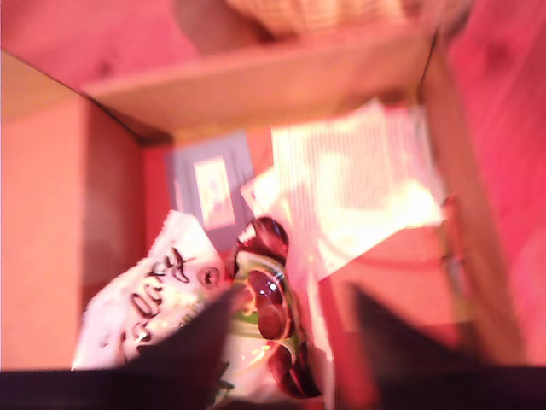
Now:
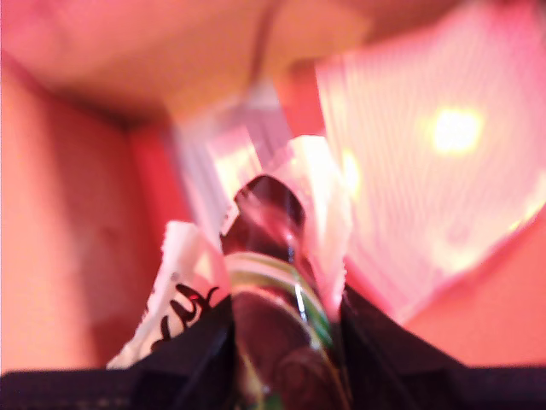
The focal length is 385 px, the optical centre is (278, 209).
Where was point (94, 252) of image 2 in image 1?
[94, 187]
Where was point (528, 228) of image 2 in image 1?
[419, 228]
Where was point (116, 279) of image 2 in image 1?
[106, 212]
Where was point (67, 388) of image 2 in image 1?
on the gripper
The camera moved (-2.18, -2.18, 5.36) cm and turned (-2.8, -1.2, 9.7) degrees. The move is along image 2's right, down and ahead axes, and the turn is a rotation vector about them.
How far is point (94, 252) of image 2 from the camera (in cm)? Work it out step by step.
In image 1: (94, 187)
Lens distortion: small
Without the rotation = (94, 187) rotated by (2.8, 1.2, -9.7) degrees = (101, 199)
Parallax in y = 199 - 252 = -53 px
Pixels from centre = 199 - 209 = -10 px
Depth = (focal length * move down - pixels from centre * move ahead) / parallax = (385 * (-2.18) - (-10) * 5.36) / (-53) = (-839.3 - (-53.6)) / (-53) = -785.7 / (-53) = 14.8 cm
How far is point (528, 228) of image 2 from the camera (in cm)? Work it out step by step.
In image 1: (419, 228)
Lens distortion: small
Without the rotation = (419, 228) rotated by (2.8, 1.2, -9.7) degrees = (428, 184)
Parallax in x = 428 - 528 = -100 px
Pixels from centre = 428 - 278 = 150 px
Depth = (focal length * move right - pixels from centre * move ahead) / parallax = (385 * (-2.18) - 150 * 5.36) / (-100) = (-839.3 - 804) / (-100) = -1643.3 / (-100) = 16.4 cm
